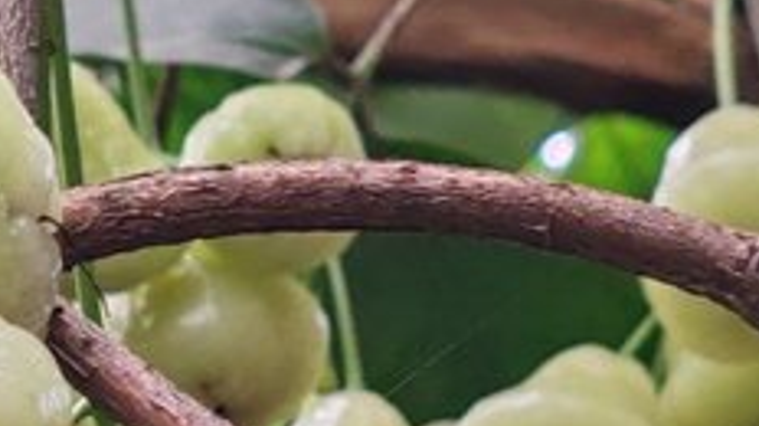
(1) distance from camera to the green leaf at (476, 316)?
Solution: approx. 68.6cm
